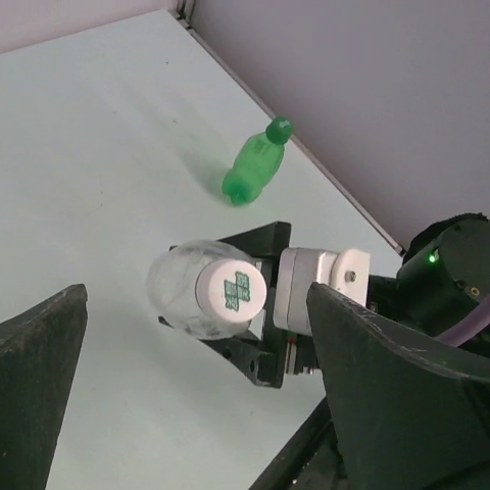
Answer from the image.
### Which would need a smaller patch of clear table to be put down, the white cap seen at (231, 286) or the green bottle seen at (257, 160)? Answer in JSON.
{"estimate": "the white cap"}

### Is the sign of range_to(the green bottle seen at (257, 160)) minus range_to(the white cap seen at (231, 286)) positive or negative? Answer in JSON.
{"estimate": "positive"}

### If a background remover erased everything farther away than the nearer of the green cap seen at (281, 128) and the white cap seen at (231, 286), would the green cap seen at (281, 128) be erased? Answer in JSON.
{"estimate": "yes"}

